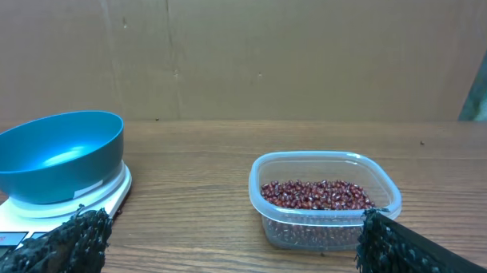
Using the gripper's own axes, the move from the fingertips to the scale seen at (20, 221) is 26.6 cm to the left, 16.1 cm down and 16.5 cm forward.
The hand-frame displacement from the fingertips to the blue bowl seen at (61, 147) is 28.1 cm to the left, 12.3 cm down and 28.5 cm forward.
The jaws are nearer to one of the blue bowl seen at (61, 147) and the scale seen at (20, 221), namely the scale.
